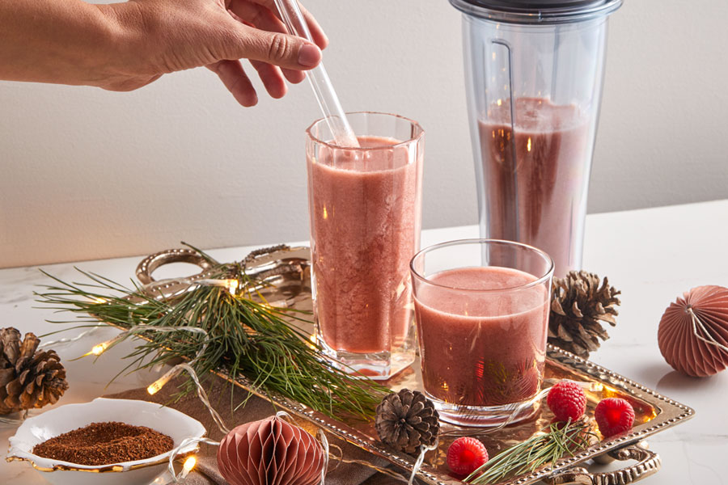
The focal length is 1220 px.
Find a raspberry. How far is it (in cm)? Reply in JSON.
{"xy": [466, 455], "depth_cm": 67.6}
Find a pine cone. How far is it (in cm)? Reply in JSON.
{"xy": [581, 312], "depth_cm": 80.9}
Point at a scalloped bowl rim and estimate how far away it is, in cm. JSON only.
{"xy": [82, 420], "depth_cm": 71.9}
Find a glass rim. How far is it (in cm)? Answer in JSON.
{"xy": [480, 242], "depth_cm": 76.1}
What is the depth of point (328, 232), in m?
0.766
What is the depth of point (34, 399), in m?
0.745
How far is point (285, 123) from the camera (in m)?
1.029
